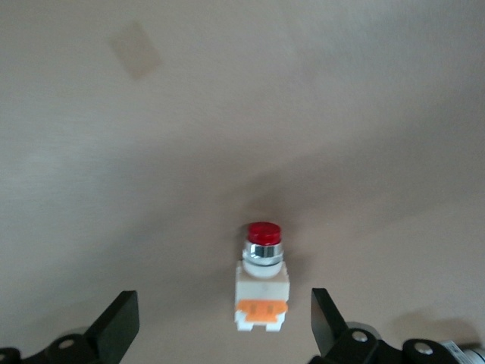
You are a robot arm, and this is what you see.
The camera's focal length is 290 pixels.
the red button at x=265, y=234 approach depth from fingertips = 1.4 inches
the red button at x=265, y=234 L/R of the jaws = right
